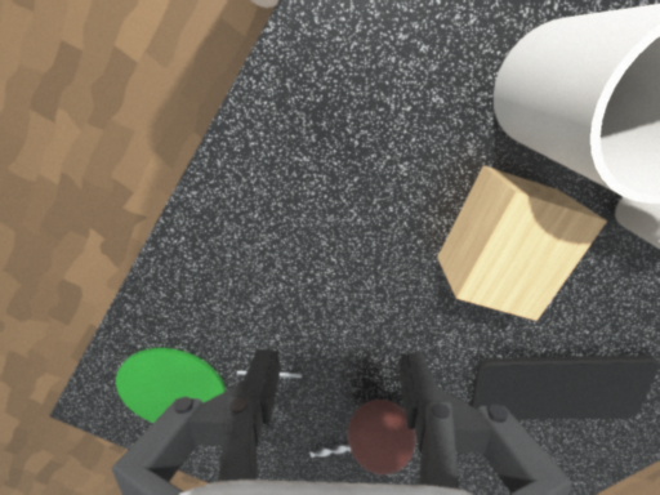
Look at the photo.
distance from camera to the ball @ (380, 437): 30 centimetres
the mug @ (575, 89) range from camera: 14 centimetres
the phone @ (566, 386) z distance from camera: 32 centimetres
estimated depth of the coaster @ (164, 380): 33 centimetres
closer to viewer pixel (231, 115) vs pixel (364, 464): pixel (231, 115)
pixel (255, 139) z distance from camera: 24 centimetres
